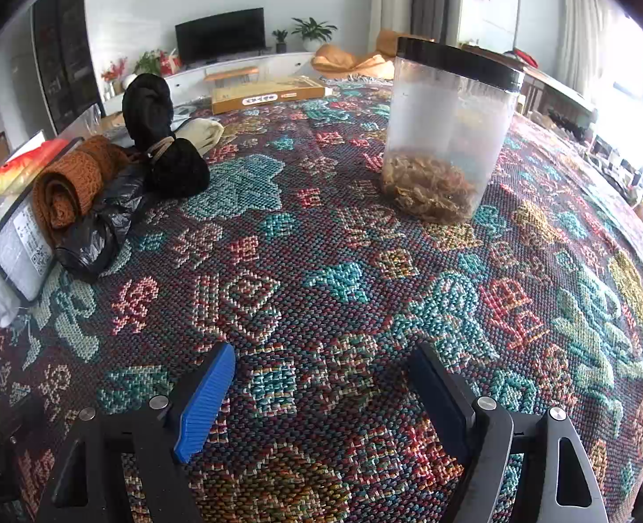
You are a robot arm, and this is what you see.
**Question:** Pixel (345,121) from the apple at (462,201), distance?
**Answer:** I can't spot any apple.

**Question:** Where in the image can you see any table?
**Answer:** (323,292)

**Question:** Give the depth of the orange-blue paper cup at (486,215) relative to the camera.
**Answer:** This image doesn't seem to have an orange-blue paper cup in it.

